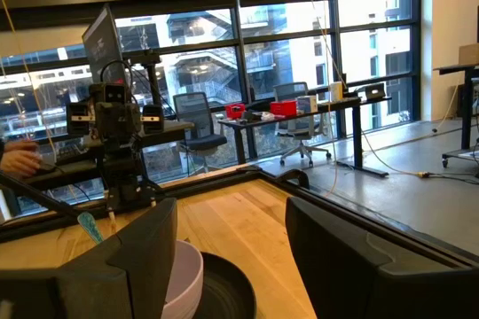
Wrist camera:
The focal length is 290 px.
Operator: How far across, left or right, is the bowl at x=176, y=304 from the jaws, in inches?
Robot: left by 1.6 inches
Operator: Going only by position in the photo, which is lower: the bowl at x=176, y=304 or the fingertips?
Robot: the bowl at x=176, y=304
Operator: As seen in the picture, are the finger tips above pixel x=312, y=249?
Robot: yes
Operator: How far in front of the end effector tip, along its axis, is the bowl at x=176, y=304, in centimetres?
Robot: 11.3 centimetres
